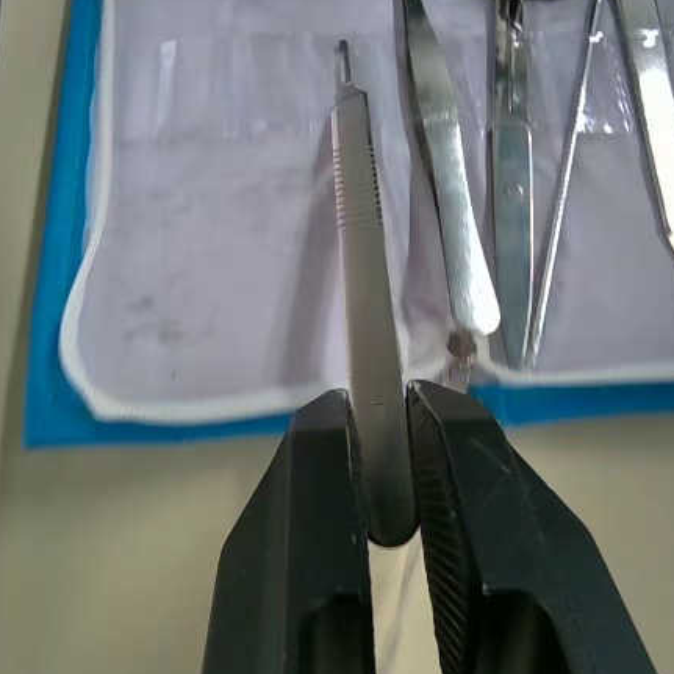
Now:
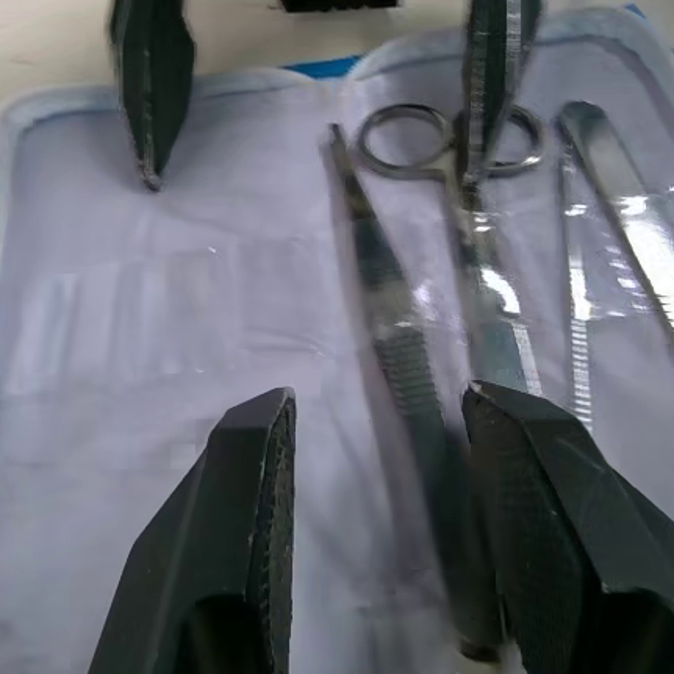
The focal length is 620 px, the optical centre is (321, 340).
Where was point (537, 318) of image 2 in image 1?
[545, 126]
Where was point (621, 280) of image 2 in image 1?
[619, 103]
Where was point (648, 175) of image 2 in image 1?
[664, 12]
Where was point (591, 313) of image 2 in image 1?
[589, 127]
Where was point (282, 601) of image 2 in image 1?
on the gripper
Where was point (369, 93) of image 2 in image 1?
out of view
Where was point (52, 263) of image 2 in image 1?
[156, 33]
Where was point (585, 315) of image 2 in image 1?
[583, 128]
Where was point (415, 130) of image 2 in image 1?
out of view
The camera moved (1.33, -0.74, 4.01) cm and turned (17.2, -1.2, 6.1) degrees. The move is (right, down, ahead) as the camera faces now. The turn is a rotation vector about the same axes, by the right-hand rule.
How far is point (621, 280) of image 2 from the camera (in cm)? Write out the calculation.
Same point in image 1: (619, 103)
Lens distortion: small
Corrected for the turn = (619, 103) rotated by (-17.2, 1.2, -6.1) degrees = (598, 270)
Disparity in x = 598 - 621 = -23 px
Pixels from centre = 598 - 321 = 277 px
Depth = (focal length * move right - pixels from centre * move ahead) / disparity = (620 * 1.33 - 277 * 4.01) / (-23) = (824.6 - 1110.77) / (-23) = -286.17 / (-23) = 12.4 cm
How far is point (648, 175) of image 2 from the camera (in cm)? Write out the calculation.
Same point in image 1: (664, 12)
Lens distortion: small
Corrected for the turn = (664, 12) rotated by (-17.2, 1.2, -6.1) degrees = (619, 190)
Disparity in x = 619 - 648 = -29 px
Pixels from centre = 619 - 321 = 298 px
Depth = (focal length * move right - pixels from centre * move ahead) / disparity = (620 * 1.33 - 298 * 4.01) / (-29) = (824.6 - 1194.98) / (-29) = -370.38 / (-29) = 12.8 cm
